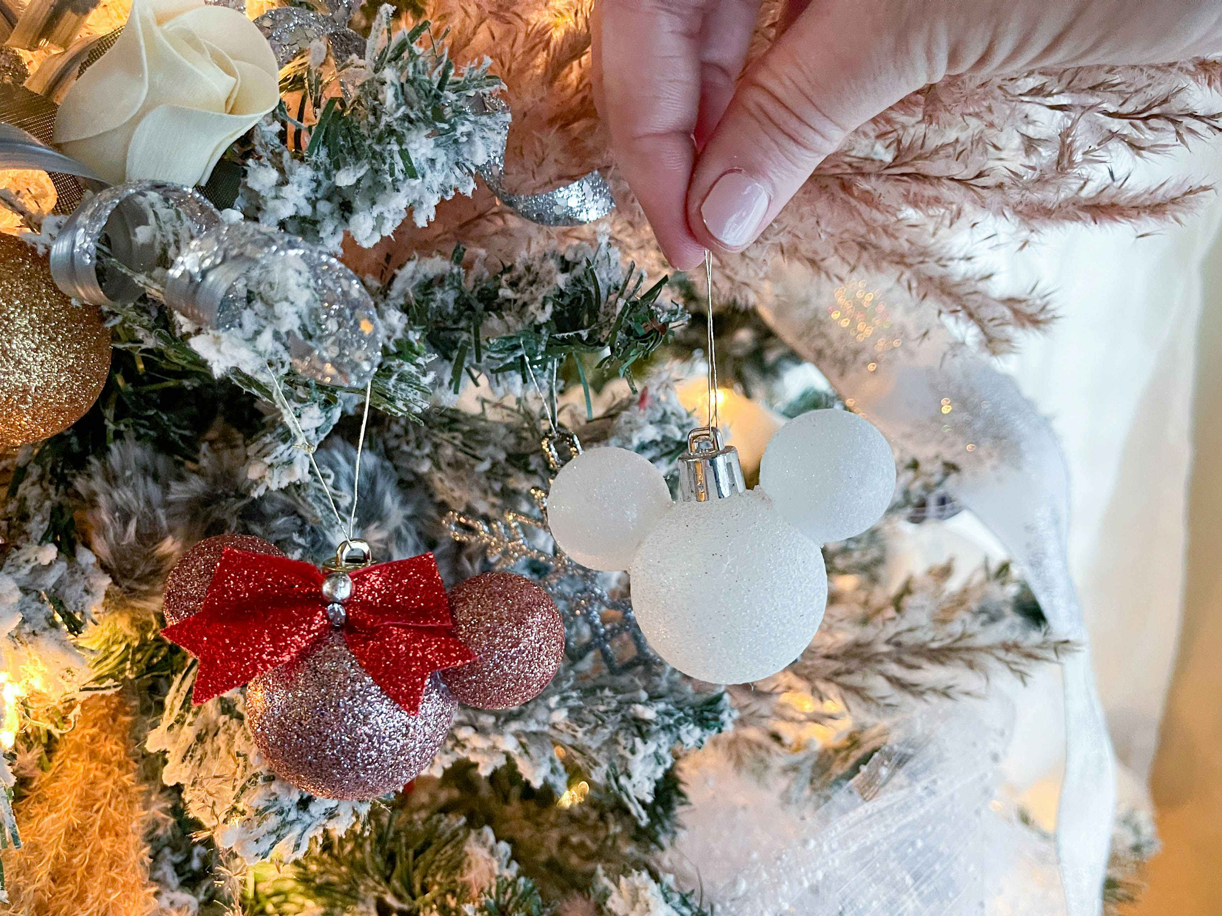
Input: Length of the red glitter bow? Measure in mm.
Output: Best guess, 57mm.
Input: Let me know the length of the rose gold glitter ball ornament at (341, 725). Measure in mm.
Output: 39mm, roughly.
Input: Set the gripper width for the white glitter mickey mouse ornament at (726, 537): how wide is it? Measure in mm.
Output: That'd be about 65mm.
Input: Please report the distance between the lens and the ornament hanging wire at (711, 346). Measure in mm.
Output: Roughly 193mm from the viewpoint.
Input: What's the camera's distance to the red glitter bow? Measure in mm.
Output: Close to 180mm.
